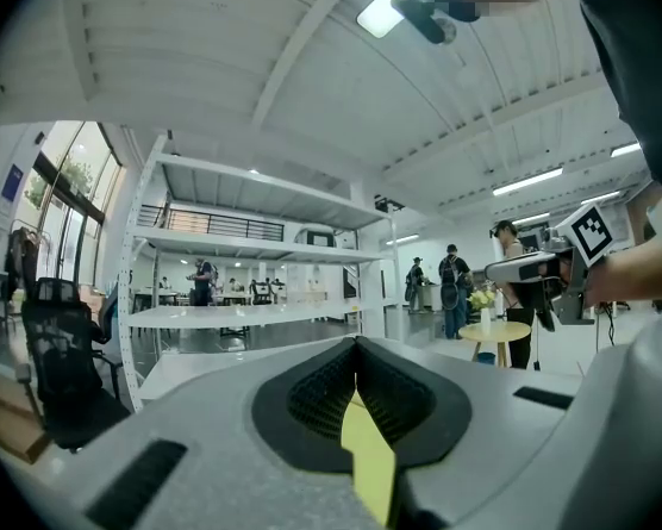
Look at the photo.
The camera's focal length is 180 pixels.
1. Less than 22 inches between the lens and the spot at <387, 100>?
no
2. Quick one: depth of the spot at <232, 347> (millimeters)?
Somewhere near 2454 millimeters.
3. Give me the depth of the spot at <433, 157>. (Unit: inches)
72.6 inches or so.
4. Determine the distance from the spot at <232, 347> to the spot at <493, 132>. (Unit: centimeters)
433.0 centimeters or so.
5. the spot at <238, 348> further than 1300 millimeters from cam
yes
